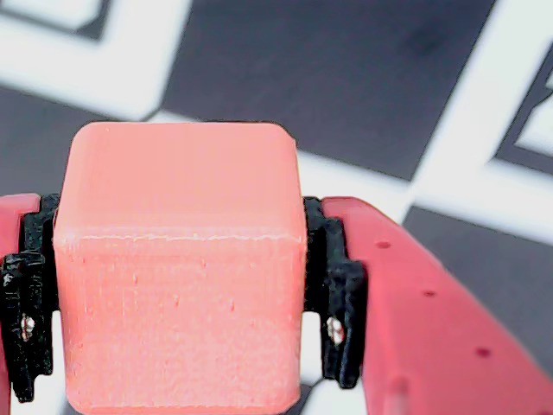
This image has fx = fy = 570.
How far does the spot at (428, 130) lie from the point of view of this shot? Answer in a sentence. In camera coordinates, the spot at (428, 130) has a depth of 13.5 cm.
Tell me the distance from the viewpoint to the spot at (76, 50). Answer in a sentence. The range from the camera to the spot at (76, 50) is 12.6 cm.
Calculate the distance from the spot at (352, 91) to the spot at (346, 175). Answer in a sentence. The spot at (352, 91) and the spot at (346, 175) are 2.2 cm apart.
